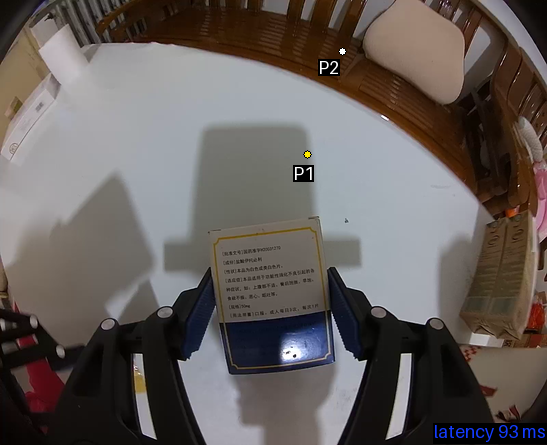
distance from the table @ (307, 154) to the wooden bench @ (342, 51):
73.3 centimeters
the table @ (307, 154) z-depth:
16.5 centimeters
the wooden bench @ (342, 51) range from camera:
56.3 centimeters
